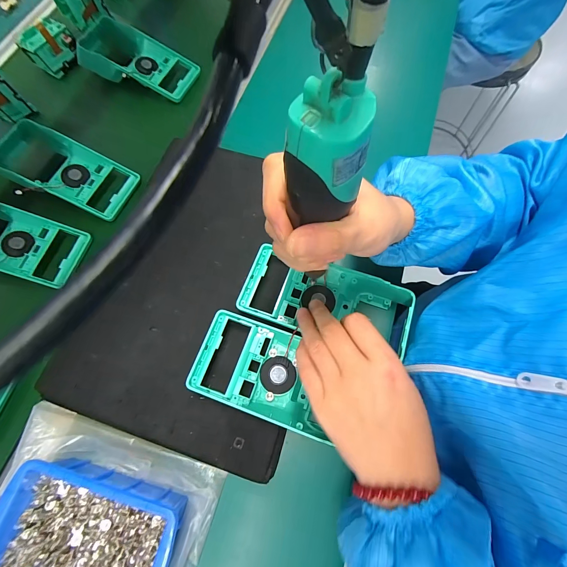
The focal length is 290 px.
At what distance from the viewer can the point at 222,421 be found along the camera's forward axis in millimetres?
275

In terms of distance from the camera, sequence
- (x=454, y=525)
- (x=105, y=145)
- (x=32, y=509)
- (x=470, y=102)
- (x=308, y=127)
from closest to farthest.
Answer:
(x=308, y=127) → (x=454, y=525) → (x=32, y=509) → (x=105, y=145) → (x=470, y=102)

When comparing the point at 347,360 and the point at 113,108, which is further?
the point at 113,108

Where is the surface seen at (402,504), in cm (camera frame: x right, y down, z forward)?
(7.9, 14.7, 19.0)

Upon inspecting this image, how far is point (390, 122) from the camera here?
0.839 meters

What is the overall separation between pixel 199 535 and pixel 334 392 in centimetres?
19.2

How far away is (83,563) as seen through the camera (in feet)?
0.819

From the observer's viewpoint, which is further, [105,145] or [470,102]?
[470,102]

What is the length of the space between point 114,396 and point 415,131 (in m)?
1.003

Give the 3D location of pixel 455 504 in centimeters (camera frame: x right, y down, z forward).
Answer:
(11.0, 14.2, 18.4)

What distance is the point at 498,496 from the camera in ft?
0.619

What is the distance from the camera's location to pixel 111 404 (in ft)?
0.920

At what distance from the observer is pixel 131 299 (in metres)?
0.321

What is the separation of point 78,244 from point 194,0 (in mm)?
670

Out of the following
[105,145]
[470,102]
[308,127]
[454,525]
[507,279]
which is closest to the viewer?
[308,127]

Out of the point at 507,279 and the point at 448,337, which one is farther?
the point at 448,337

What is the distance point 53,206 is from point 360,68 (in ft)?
1.372

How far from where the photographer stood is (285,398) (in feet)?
0.907

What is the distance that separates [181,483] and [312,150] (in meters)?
0.313

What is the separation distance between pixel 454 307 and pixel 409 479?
14.8 centimetres

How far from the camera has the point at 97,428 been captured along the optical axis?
0.945ft

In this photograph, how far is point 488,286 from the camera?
230 millimetres

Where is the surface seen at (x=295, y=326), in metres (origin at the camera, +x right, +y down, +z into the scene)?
(0.011, 0.042, 0.284)
